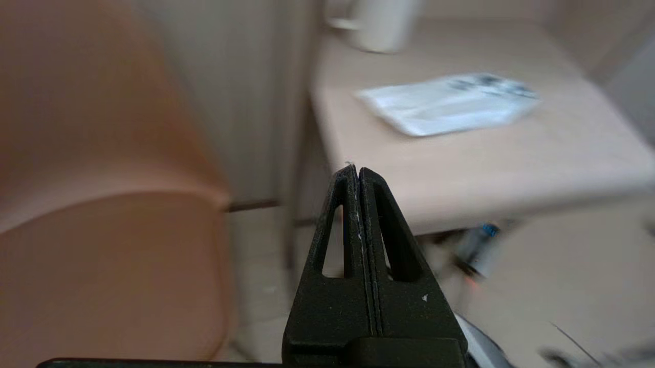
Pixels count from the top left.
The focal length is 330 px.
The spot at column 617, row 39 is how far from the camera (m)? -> Around 0.514 m.
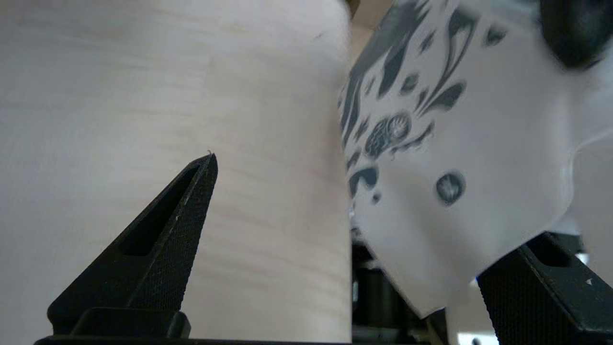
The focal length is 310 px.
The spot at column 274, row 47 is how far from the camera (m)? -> Around 0.277 m.
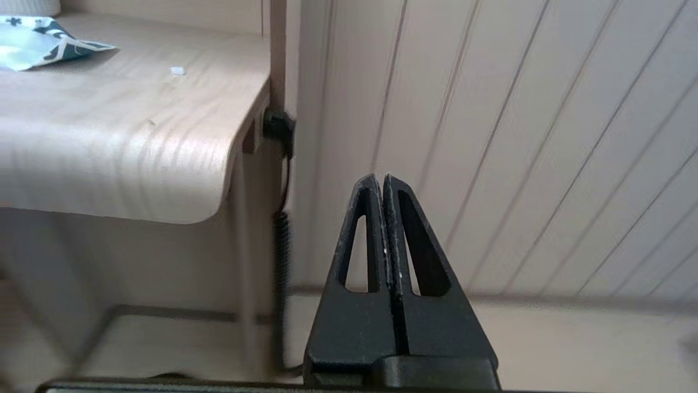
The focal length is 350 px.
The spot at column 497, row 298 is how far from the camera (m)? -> Around 1.078 m.
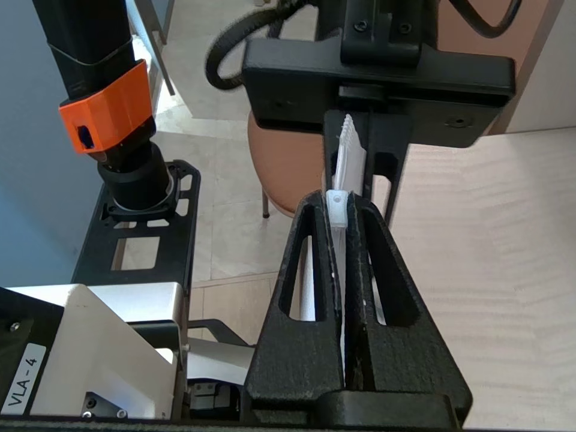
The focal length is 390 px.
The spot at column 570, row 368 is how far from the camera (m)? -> Around 0.251 m.
